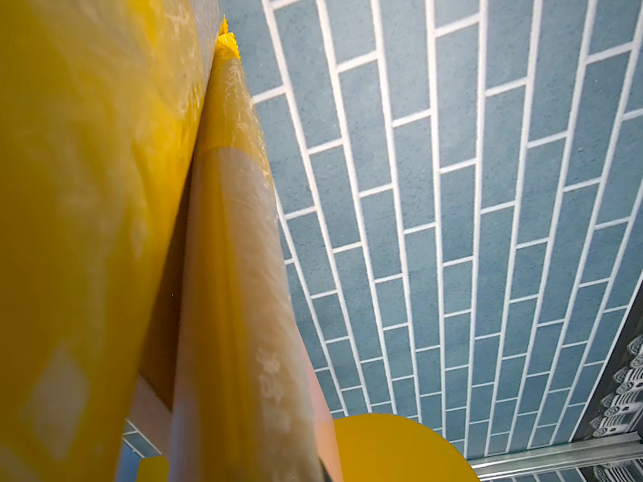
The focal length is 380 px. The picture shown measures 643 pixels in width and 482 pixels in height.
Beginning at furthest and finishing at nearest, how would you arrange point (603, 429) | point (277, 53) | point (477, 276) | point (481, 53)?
point (603, 429), point (477, 276), point (481, 53), point (277, 53)

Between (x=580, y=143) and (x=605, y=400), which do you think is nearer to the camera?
(x=580, y=143)

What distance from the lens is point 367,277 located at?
0.50m

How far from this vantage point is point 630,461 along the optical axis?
856 millimetres

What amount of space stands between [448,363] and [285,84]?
18.90 inches

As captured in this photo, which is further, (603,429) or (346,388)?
(603,429)

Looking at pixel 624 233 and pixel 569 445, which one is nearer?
pixel 624 233

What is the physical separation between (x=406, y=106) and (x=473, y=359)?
0.41 metres

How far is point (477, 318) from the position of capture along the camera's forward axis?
0.57m

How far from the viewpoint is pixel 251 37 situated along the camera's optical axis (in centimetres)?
31.4

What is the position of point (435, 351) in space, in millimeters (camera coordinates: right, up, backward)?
(162, -155, -611)

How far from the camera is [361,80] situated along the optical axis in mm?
353

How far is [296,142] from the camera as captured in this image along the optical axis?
37.6 cm

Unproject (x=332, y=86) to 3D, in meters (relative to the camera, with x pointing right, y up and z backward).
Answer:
(0.006, 0.127, -0.351)

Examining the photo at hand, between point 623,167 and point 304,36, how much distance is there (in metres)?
0.35

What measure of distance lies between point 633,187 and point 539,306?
0.17 m

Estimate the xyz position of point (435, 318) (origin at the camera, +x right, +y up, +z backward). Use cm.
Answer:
(14.9, -10.1, -56.4)

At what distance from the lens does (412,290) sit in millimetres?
524

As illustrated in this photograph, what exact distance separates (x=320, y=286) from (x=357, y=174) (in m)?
0.15

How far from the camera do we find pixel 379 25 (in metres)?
0.33

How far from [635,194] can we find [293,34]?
1.315 feet

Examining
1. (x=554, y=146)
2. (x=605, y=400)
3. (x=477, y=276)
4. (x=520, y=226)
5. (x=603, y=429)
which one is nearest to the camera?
(x=554, y=146)

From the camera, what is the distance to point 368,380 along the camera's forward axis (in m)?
0.64
